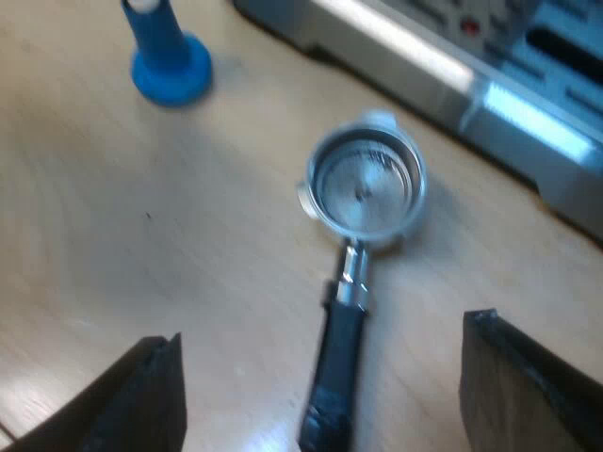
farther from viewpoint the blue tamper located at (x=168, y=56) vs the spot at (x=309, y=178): blue tamper located at (x=168, y=56)
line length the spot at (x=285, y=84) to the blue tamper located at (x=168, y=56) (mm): 76
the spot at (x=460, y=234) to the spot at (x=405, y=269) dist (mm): 39
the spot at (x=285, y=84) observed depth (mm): 377
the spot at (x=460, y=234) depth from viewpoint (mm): 340
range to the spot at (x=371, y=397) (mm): 310
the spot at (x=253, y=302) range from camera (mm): 330
